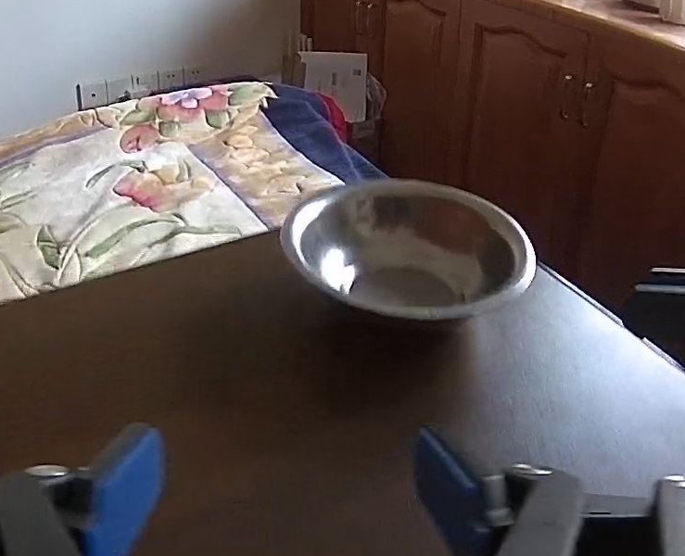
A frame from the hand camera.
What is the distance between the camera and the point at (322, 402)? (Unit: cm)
30.6 cm
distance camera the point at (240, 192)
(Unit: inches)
40.9 in
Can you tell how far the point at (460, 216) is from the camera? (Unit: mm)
402 mm
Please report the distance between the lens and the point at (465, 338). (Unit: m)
0.350 m
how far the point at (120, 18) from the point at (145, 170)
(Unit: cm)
99.2 cm
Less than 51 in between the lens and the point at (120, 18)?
nope
